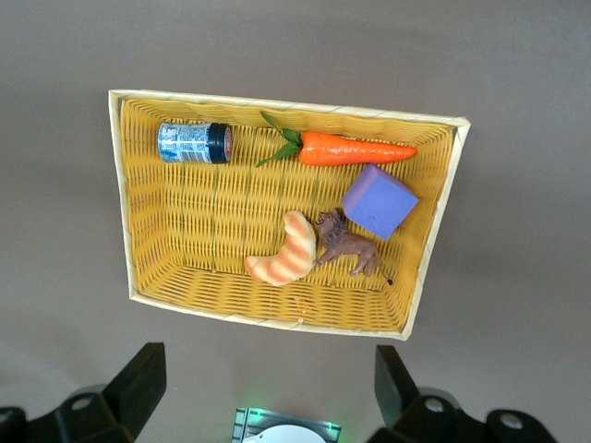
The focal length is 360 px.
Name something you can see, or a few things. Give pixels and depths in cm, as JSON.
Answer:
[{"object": "yellow basket", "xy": [277, 318], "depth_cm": 49.0}]

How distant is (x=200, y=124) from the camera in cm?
41.9

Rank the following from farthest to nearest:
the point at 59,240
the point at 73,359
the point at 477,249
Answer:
1. the point at 73,359
2. the point at 59,240
3. the point at 477,249

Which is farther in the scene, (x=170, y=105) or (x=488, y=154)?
(x=488, y=154)

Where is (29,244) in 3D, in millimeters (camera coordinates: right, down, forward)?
(-413, 33, 544)

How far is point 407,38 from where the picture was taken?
40.3cm

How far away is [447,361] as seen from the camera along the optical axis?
56.7 centimetres

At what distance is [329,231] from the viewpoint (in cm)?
46.4

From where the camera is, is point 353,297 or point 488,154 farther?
point 353,297

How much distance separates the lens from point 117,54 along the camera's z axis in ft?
1.42

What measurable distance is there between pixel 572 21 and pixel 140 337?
28.64 inches

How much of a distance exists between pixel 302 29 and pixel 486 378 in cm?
58.6

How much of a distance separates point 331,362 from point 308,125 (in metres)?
0.39

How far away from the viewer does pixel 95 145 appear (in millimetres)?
477

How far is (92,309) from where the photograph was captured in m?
0.58

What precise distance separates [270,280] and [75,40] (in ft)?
1.26

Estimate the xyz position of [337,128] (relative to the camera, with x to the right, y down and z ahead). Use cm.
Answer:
(4.6, -11.0, 41.8)

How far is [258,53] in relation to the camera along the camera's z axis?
0.42 metres
